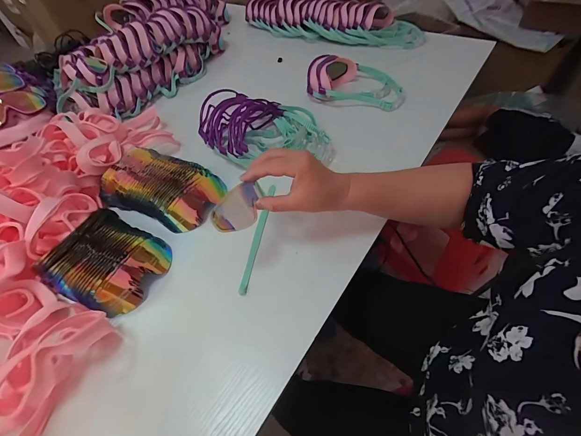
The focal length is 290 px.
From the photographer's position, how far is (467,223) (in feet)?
1.33

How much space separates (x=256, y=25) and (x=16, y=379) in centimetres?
108.1

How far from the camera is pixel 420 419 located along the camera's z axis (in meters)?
0.43

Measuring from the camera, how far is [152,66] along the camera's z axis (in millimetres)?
765

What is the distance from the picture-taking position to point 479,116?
172.7cm

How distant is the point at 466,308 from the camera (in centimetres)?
48.5

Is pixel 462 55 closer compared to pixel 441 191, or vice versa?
pixel 441 191

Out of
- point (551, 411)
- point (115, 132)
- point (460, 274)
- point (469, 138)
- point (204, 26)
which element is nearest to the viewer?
point (551, 411)

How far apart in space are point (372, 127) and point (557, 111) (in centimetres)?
137.8

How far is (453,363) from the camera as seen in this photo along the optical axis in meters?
0.41

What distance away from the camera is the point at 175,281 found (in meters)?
0.45

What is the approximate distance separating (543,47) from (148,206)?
2.09 meters

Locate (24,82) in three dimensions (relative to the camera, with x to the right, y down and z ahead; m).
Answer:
(-0.595, -0.303, 0.660)

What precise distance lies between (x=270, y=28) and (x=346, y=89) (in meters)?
0.42

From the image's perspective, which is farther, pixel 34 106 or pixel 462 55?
pixel 462 55

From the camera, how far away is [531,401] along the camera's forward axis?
0.730 ft

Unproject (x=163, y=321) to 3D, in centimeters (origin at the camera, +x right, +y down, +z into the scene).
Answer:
(-17.9, 14.6, 41.6)

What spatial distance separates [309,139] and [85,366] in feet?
1.67

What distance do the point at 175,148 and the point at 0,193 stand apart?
0.953 feet

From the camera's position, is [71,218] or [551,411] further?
[71,218]

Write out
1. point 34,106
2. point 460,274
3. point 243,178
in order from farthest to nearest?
point 460,274, point 34,106, point 243,178

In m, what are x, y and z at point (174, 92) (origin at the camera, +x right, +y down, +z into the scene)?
(-0.309, -0.333, 0.784)

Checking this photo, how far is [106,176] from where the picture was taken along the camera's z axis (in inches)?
21.99
